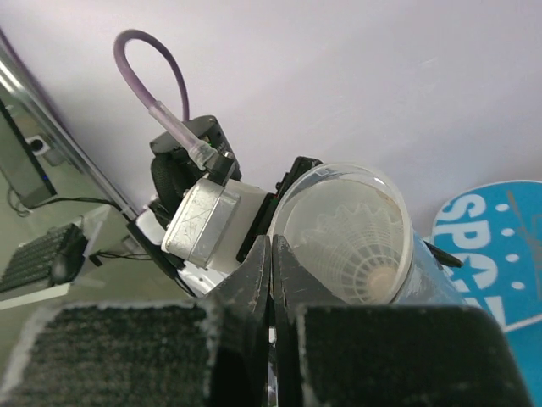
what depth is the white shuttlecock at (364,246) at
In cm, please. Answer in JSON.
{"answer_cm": 13.2}

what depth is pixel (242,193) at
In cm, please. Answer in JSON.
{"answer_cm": 20.3}

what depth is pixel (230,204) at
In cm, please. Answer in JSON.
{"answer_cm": 17.3}

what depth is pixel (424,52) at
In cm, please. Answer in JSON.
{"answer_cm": 62.4}

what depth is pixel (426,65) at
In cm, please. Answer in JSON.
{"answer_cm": 63.4}

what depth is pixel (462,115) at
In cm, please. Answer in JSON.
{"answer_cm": 67.6}

